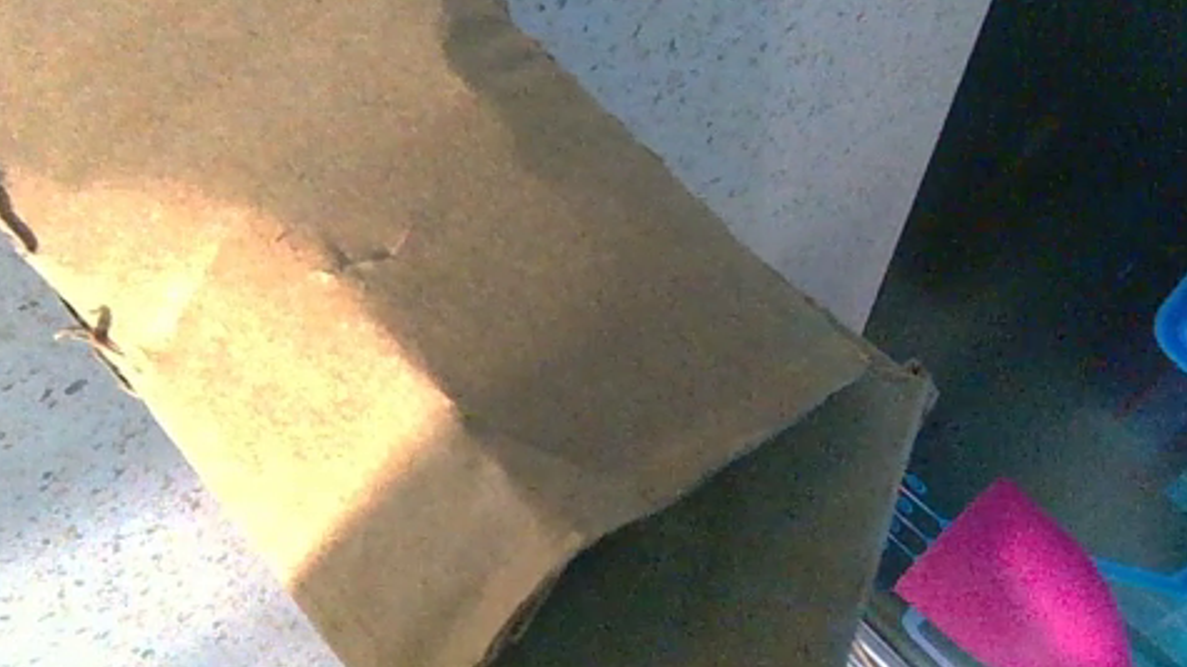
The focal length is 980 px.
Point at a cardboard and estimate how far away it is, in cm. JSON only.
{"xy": [428, 318], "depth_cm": 7.6}
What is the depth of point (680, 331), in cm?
7.6
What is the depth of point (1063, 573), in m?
0.47
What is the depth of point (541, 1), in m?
0.25
